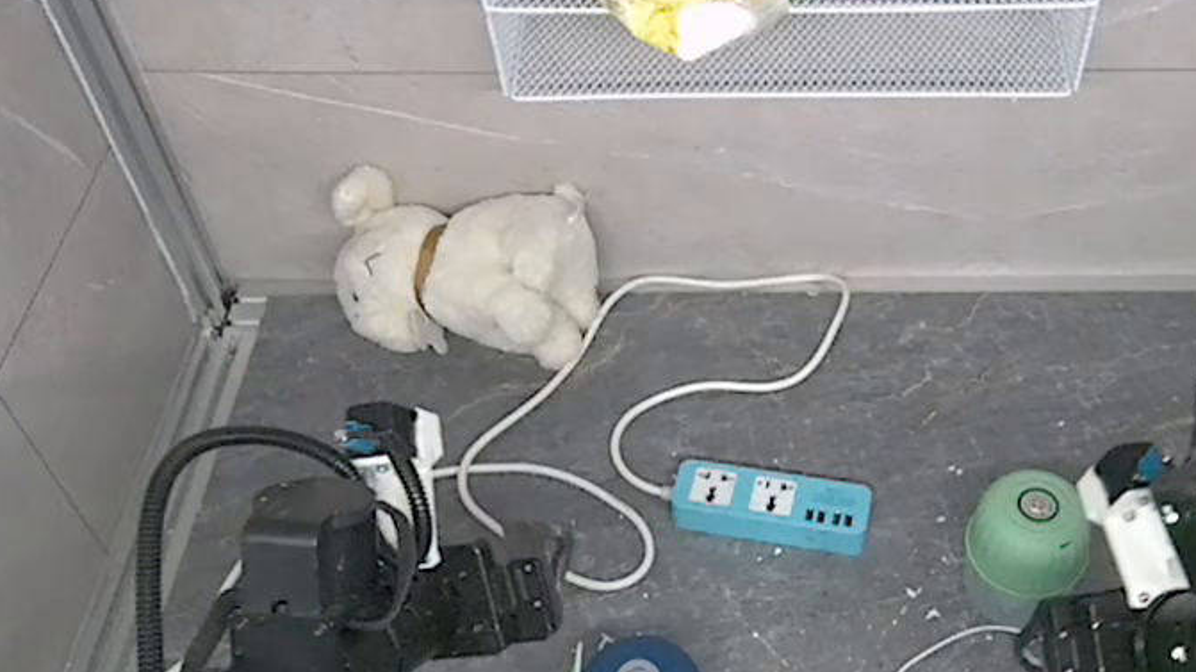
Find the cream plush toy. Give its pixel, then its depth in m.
(532, 291), 1.107 m
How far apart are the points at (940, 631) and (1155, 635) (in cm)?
31.4
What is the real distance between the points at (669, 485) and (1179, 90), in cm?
55.0
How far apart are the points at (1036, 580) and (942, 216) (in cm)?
42.3
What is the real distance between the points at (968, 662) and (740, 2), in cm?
50.8
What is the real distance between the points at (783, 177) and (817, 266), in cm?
12.2
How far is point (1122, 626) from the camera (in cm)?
72.0
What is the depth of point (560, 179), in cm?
118.1
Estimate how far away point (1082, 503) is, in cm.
77.0
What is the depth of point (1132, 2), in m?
1.03
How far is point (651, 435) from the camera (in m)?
1.13
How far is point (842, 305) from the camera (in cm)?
121.2
